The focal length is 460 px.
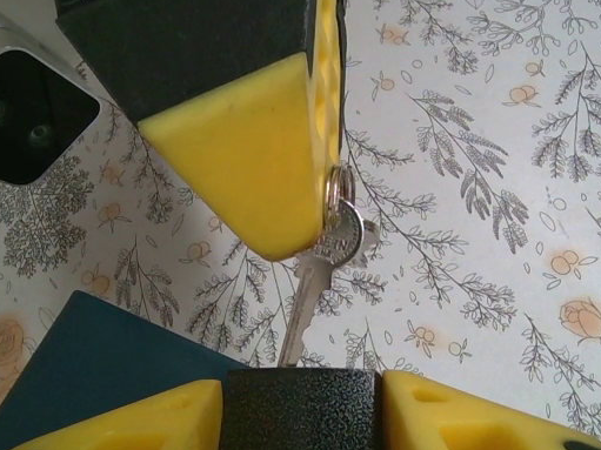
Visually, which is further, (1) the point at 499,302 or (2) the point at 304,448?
(1) the point at 499,302

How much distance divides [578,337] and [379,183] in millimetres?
119

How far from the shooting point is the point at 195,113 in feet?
0.28

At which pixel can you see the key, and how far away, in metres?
[314,283], 0.103 metres

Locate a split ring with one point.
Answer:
(334, 188)

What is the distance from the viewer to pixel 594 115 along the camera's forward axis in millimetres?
244

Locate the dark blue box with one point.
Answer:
(109, 354)

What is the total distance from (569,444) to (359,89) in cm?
24.6

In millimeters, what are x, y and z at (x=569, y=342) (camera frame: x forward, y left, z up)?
(203, -119, -52)

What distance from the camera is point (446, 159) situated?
251 millimetres

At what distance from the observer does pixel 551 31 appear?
27.0 centimetres

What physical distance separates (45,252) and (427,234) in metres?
0.23

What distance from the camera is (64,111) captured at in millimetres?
145

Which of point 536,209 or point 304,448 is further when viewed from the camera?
point 536,209

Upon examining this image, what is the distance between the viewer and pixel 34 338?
260 mm

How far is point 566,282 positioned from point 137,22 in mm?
210

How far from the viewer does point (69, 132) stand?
15.1 cm

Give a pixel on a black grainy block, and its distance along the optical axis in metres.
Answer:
[301, 436], 0.081 metres

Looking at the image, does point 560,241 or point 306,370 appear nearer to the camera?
point 306,370

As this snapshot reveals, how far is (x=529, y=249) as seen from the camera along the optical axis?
223mm

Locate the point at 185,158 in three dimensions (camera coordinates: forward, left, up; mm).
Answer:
(89, 22, 13)
